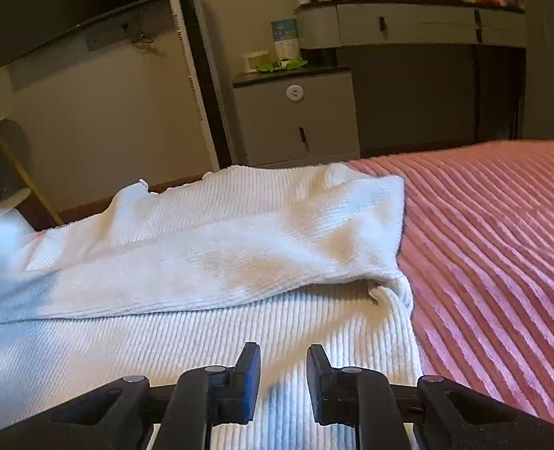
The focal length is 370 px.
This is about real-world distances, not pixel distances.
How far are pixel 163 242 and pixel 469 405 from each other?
0.956 feet

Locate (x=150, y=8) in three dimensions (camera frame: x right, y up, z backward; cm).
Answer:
(-56.5, 99.2, -141.0)

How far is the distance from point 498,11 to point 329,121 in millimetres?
795

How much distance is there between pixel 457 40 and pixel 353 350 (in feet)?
4.259

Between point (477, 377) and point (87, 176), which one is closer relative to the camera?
point (477, 377)

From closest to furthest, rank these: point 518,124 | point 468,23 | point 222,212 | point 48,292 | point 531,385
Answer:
point 531,385, point 48,292, point 222,212, point 468,23, point 518,124

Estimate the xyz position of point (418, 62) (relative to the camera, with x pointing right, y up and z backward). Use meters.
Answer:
(0.627, 0.751, -1.500)

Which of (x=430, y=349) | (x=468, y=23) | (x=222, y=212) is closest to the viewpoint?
(x=430, y=349)

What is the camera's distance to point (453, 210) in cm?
29.3

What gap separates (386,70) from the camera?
5.005ft

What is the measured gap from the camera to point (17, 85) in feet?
4.890

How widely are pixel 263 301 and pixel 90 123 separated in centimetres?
176.2

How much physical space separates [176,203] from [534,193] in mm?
365

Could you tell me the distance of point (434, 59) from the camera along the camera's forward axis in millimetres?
1483

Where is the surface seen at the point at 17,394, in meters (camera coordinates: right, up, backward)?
(-0.184, -0.112, -0.195)

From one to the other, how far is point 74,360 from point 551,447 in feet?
0.871

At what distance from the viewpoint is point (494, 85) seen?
1.391 meters

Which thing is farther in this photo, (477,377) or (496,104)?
(496,104)

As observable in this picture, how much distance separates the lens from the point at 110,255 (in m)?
0.324

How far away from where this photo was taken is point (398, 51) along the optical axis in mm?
1478

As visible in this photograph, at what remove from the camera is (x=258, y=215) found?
33.5 centimetres

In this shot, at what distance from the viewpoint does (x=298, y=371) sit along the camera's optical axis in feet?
0.608

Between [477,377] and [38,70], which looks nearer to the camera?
[477,377]
